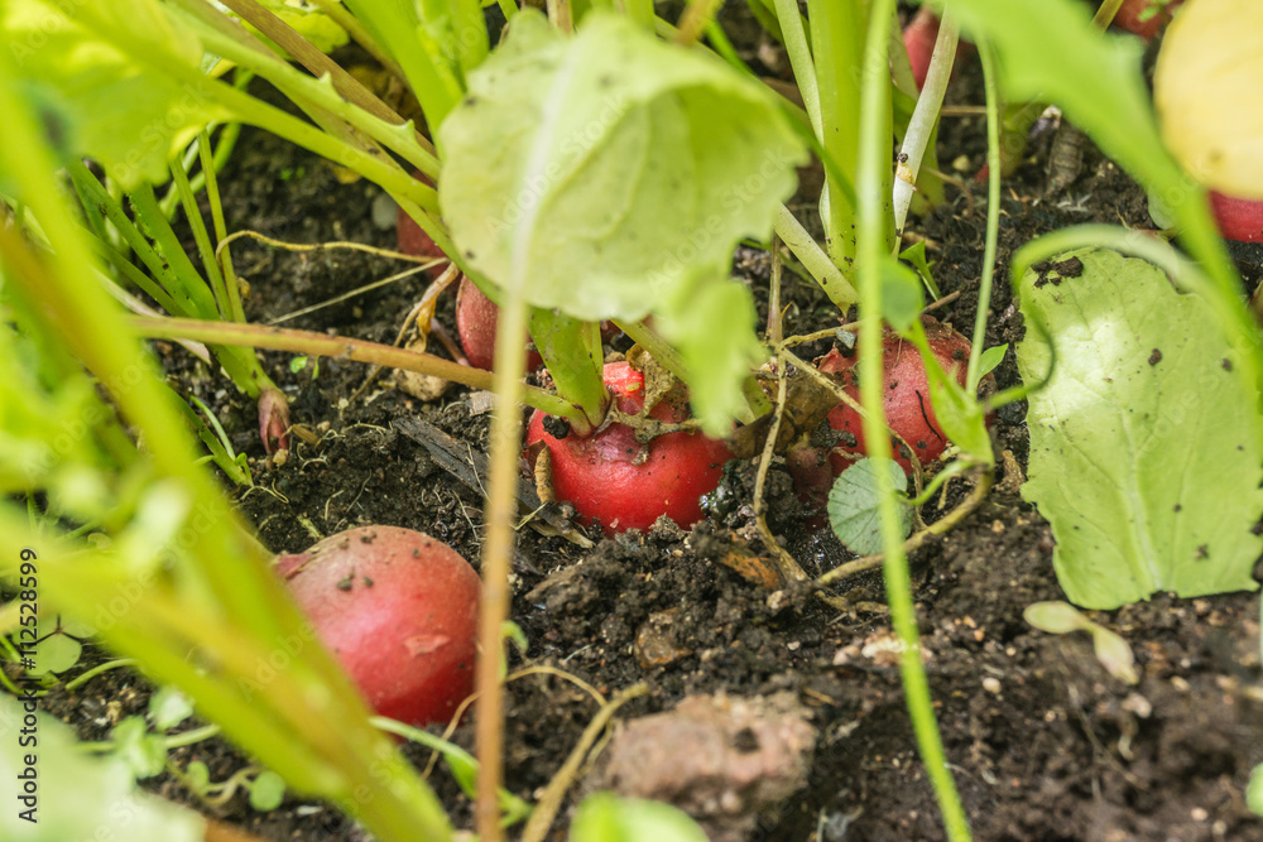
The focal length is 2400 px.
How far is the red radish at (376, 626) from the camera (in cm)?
34.7
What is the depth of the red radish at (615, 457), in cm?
38.0
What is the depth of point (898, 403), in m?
0.381
